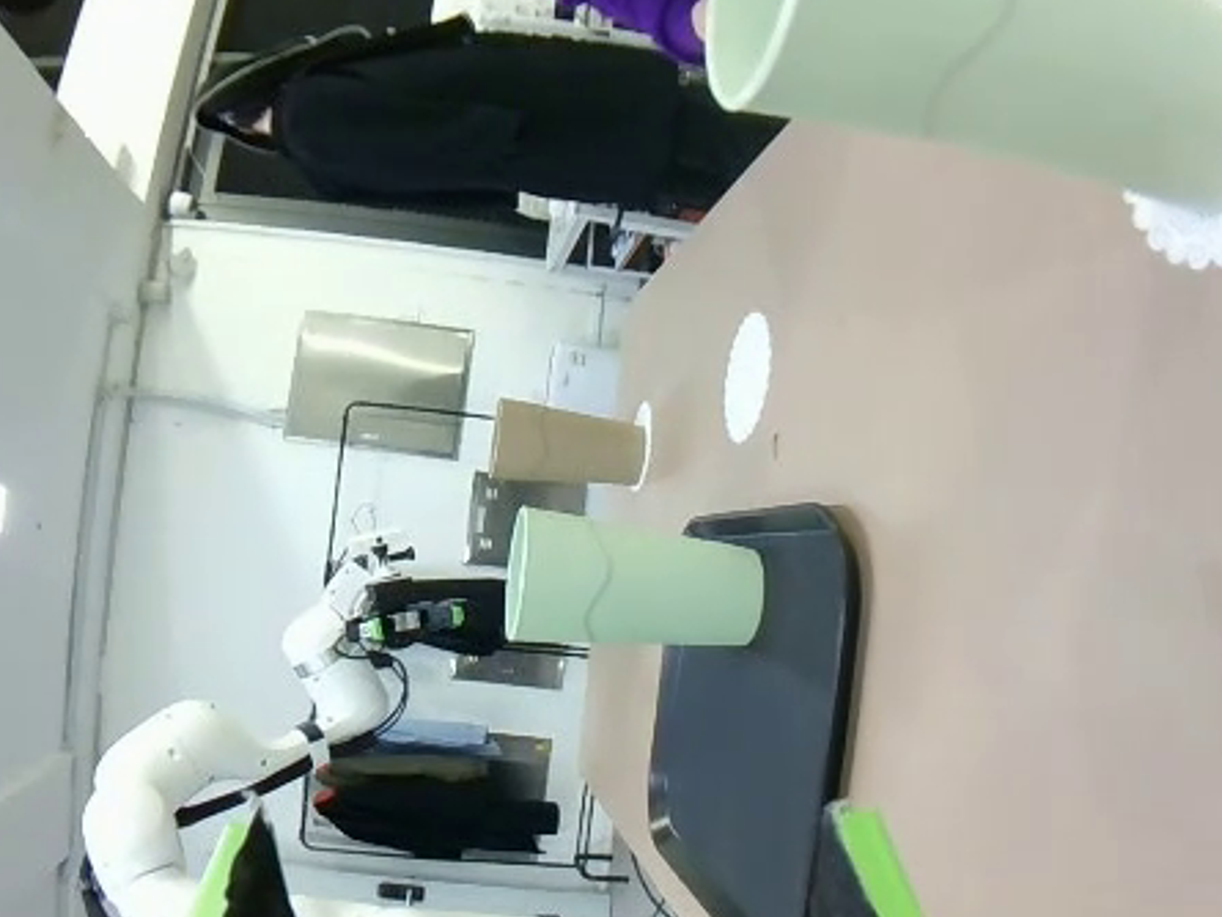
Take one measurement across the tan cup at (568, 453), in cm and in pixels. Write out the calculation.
Physical size ≈ 7.0 cm
Endpoints: (566, 482), (572, 414)
Size in pixels = √((572 − 566)² + (482 − 414)²) = 68 px
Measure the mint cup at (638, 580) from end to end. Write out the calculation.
Physical size ≈ 16.0 cm
Endpoints: (510, 574), (762, 587)
Size in pixels = √((762 − 510)² + (587 − 574)²) = 252 px
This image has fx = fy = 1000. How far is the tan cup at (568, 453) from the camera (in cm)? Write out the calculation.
Depth = focal length × physical size ÷ size in pixels = 1000 × 7.0 ÷ 68 = 102.9 cm
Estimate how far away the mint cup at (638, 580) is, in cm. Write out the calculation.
Depth = focal length × physical size ÷ size in pixels = 1000 × 16.0 ÷ 252 = 63.5 cm
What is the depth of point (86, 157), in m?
3.235
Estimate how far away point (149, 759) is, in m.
1.074
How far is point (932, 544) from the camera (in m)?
0.417
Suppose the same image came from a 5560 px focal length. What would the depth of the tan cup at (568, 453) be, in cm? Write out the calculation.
Depth = focal length × physical size ÷ size in pixels = 5560 × 7.0 ÷ 68 = 572.4 cm
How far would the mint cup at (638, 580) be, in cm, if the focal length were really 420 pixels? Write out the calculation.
Depth = focal length × physical size ÷ size in pixels = 420 × 16.0 ÷ 252 = 26.7 cm
